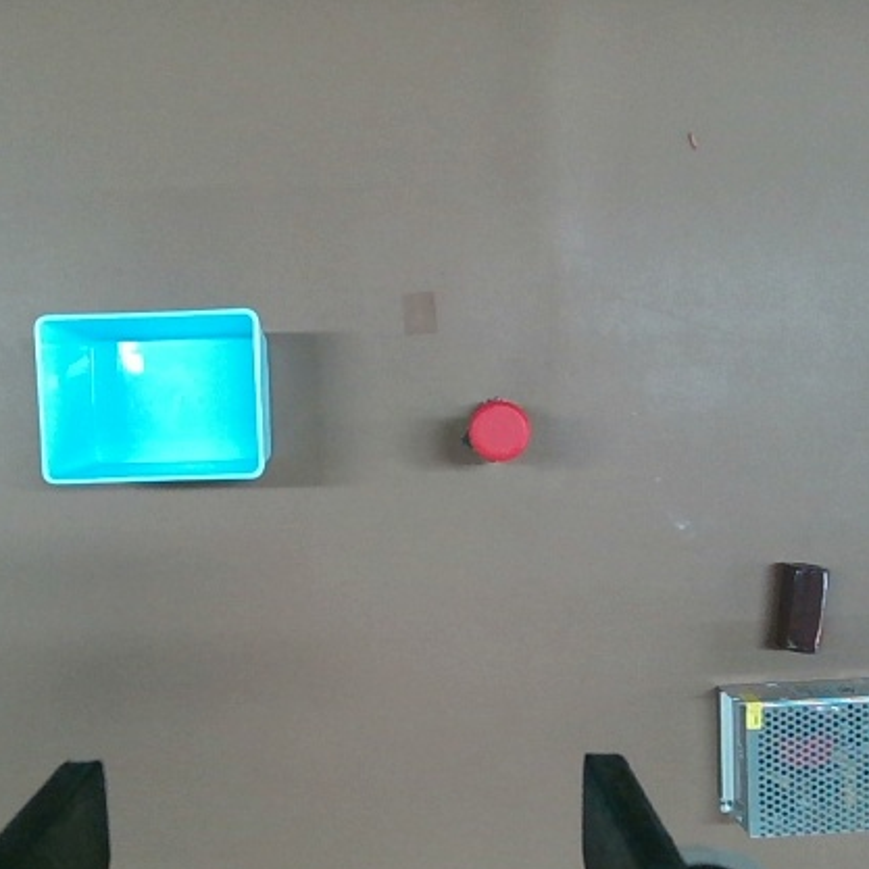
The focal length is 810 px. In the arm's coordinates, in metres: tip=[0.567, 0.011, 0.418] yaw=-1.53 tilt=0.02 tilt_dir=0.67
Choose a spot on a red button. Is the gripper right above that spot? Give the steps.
Red button: pixel (499, 430)
Where the gripper would land: (396, 516)
Offset right in the picture ≈ 0.068 m
Offset up in the picture ≈ 0.063 m
Picture right, in the arm's axes = (cos(yaw), sin(yaw)) = (cos(-1.53), sin(-1.53)) = (0.041, -0.999)
Picture up, in the arm's axes = (-sin(yaw), cos(yaw)) = (0.999, 0.041)
Move = offset right × picture right + offset up × picture up = 0.068 × (0.041, -0.999) + 0.063 × (0.999, 0.041) = (0.066, -0.065) m
New position = tip + move = (0.567, 0.011) + (0.066, -0.065) = (0.633, -0.054) m
Length of the move = √(0.066² + (-0.065)²) = 0.093 m
Lined up (within 0.02 m)? 0.093 ≥ 0.02, so no
